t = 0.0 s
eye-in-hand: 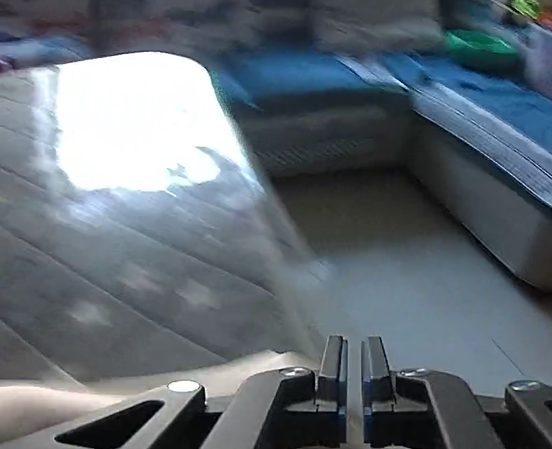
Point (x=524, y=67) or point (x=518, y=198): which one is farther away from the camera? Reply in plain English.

Looks like point (x=524, y=67).

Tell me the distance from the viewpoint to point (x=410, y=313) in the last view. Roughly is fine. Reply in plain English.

Looks like 1.3 meters.

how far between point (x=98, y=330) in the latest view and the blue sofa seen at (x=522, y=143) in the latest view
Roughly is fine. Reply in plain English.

Around 1.3 meters, point to point.

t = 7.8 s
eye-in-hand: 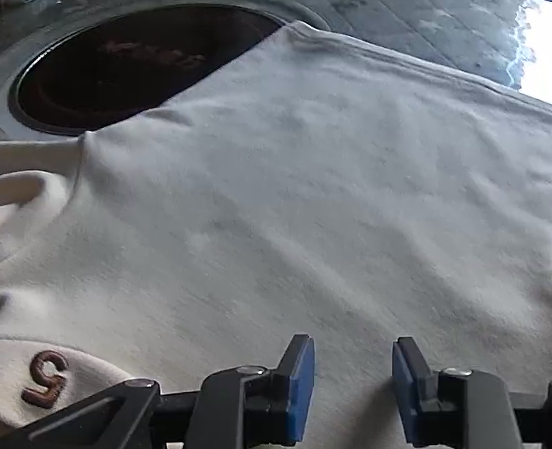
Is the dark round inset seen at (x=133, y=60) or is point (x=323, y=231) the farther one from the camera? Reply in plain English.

Probably the dark round inset seen at (x=133, y=60).

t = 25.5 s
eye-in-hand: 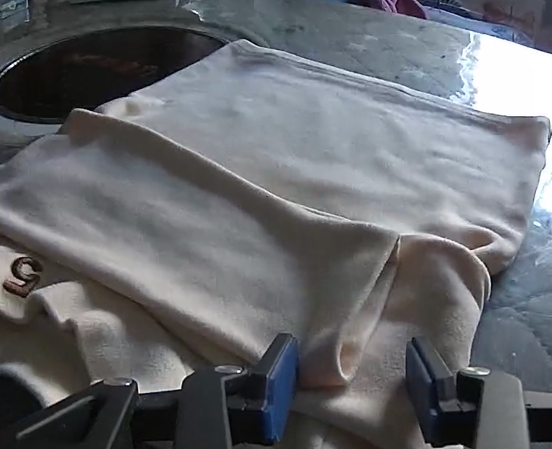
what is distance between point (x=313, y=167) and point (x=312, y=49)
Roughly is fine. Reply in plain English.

Close to 0.2 meters.

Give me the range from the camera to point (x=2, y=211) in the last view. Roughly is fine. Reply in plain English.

The camera is 0.2 meters from point (x=2, y=211) in the last view.

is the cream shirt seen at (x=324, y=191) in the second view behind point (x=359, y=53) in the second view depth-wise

No

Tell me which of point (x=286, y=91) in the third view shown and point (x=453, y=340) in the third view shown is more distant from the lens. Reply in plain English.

Point (x=286, y=91) in the third view shown, by depth.

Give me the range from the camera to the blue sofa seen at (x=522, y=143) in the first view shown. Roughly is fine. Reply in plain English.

1.3 meters, roughly.

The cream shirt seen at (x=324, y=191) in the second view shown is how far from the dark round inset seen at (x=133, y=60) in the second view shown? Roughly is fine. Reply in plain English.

Close to 0.2 meters.

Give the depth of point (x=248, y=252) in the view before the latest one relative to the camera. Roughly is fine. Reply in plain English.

Roughly 0.2 meters from the viewpoint.

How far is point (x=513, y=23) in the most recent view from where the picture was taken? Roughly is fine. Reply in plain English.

I'd estimate 1.6 meters.

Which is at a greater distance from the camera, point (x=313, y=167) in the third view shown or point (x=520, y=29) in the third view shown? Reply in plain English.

Farther: point (x=520, y=29) in the third view shown

